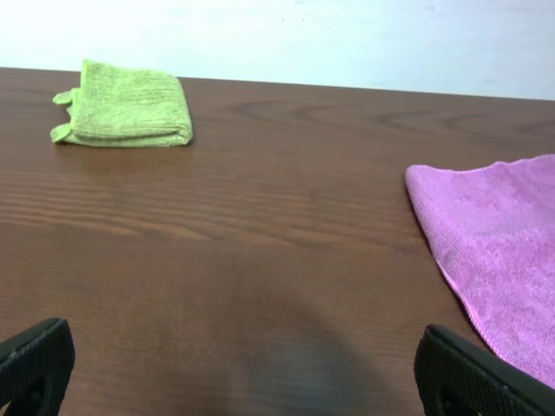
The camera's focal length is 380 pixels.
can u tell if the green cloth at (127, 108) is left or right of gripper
Left.
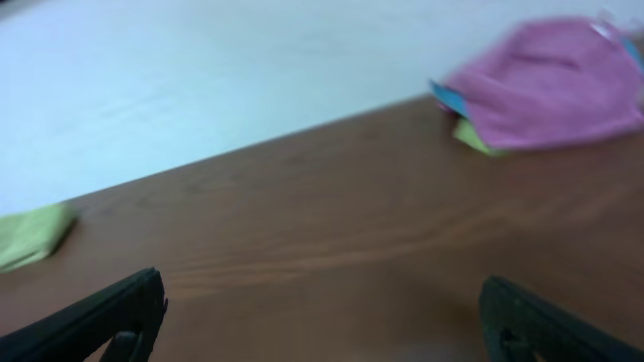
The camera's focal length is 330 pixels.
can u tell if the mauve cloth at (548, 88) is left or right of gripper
Right.
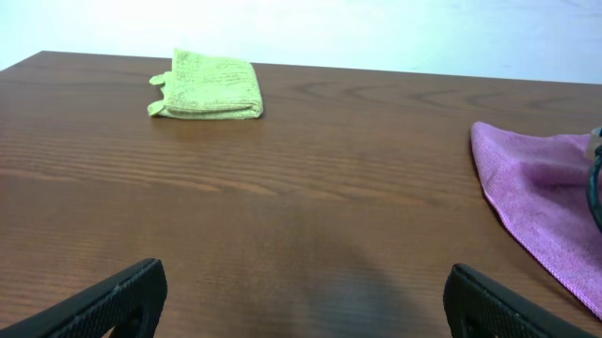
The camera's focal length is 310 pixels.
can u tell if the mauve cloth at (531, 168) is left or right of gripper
Right.
